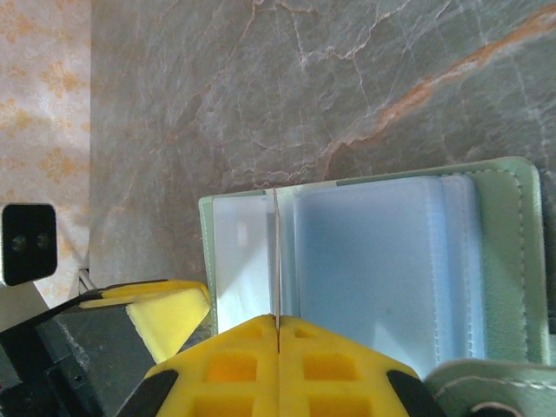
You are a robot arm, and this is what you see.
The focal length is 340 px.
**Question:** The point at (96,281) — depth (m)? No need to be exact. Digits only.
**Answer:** 0.48

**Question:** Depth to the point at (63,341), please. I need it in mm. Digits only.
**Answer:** 163

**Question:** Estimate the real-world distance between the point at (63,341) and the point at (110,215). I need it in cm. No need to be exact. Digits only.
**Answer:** 27

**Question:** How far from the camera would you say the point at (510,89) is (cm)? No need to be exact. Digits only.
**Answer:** 8

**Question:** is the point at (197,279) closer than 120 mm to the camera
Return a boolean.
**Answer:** false

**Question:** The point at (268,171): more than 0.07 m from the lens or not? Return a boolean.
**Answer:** true

